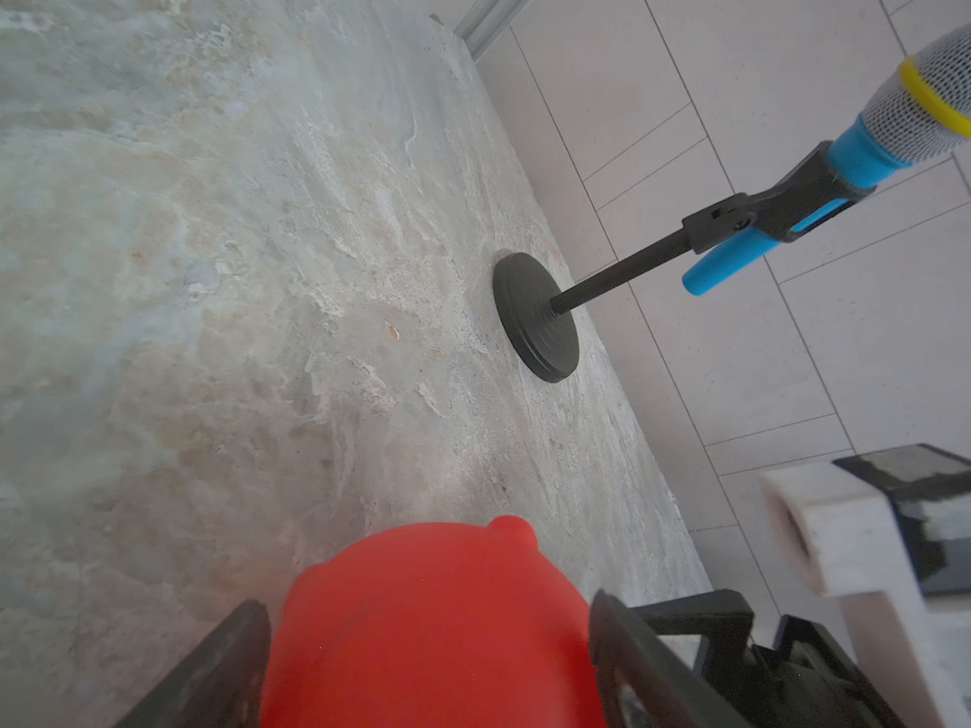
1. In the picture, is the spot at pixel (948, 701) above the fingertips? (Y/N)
N.
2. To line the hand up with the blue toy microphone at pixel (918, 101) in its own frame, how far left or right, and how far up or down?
22.9 centimeters to the right, then 10.9 centimeters up.
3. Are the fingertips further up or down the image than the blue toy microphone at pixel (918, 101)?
Down.
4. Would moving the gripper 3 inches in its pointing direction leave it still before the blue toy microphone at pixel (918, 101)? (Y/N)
Y.
